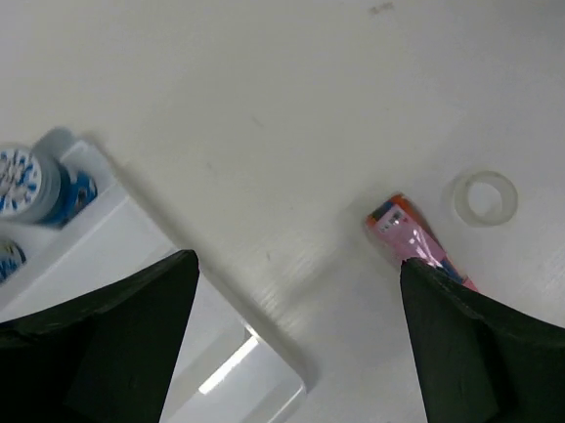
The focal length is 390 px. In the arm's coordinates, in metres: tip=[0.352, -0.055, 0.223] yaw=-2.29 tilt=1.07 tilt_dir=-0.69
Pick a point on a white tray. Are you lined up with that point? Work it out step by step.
White tray: at (236, 389)
Going straight down, the gripper lands at: (321, 281)
Offset right in the picture ≈ -0.076 m
Offset up in the picture ≈ -0.096 m
Picture right, in the arm's axes = (cos(yaw), sin(yaw)) = (cos(-2.29), sin(-2.29)) = (-0.659, -0.752)
Picture up, in the arm's axes = (-sin(yaw), cos(yaw)) = (0.752, -0.659)
Move = offset right × picture right + offset up × picture up = -0.076 × (-0.659, -0.752) + (-0.096) × (0.752, -0.659) = (-0.022, 0.120) m
New position = tip + move = (0.352, -0.055) + (-0.022, 0.120) = (0.330, 0.065) m
Distance to move = √((-0.022)² + 0.120²) = 0.122 m
Lined up (within 0.02 m)? 0.122 ≥ 0.02, so no
